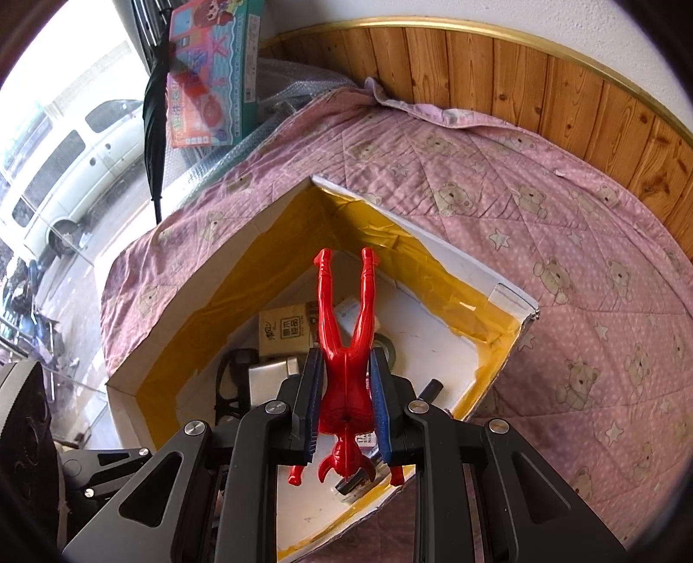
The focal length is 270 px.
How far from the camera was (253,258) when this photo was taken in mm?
251

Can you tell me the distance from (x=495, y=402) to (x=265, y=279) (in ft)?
0.879

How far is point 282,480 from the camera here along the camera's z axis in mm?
215

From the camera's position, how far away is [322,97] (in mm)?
446

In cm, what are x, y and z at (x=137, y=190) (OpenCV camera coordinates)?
(-252.0, -118.7, 240.6)

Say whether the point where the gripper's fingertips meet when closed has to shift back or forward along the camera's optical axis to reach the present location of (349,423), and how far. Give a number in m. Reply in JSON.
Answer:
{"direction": "back", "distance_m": 0.029}

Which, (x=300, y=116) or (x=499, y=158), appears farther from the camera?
(x=300, y=116)

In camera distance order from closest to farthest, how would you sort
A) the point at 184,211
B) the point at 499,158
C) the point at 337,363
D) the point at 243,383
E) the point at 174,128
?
the point at 337,363, the point at 243,383, the point at 499,158, the point at 184,211, the point at 174,128

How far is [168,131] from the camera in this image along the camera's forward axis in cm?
57.5

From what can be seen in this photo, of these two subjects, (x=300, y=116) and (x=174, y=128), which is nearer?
(x=300, y=116)

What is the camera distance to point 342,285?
309mm

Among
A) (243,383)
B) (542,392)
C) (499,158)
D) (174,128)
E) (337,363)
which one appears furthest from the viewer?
(174,128)

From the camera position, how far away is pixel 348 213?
0.239 metres

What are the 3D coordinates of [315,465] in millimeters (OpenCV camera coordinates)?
(-27, 175, 220)

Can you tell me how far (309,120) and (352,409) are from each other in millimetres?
557

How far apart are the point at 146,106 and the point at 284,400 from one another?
0.774m

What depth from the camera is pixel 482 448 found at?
6.1 cm

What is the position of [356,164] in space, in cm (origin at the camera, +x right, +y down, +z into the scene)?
(2.2, -19.6, 39.7)

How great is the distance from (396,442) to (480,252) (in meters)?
0.279

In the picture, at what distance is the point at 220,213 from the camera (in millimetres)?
420

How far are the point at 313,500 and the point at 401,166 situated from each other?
17.67 inches

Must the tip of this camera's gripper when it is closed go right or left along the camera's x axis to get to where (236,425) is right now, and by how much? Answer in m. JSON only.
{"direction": "left", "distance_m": 0.036}

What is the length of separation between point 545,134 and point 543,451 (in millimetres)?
454

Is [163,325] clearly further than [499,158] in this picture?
No

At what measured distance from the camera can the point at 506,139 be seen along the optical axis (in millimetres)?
349

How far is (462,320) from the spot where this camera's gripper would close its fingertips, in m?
0.139

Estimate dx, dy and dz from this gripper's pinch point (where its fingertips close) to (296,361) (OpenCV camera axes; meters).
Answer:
(-0.043, 0.030, 0.101)
